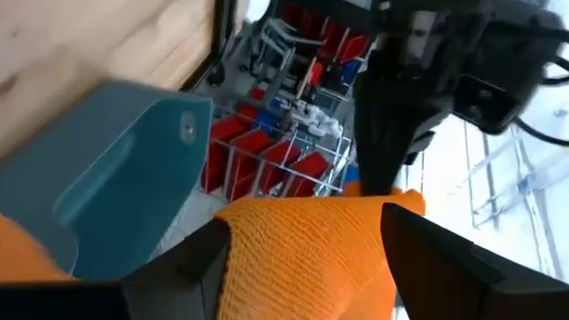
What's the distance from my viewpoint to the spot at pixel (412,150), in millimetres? Its depth is about 234 mm.
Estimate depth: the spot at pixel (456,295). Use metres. It's about 0.066 m away.
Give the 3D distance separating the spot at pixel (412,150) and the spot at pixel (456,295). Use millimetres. Approximately 181 mm.
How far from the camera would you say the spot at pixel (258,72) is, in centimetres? Close to 395.9 cm.
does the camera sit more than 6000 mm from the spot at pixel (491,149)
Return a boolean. False
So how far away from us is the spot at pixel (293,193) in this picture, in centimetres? I'd estimate 340.1 cm.
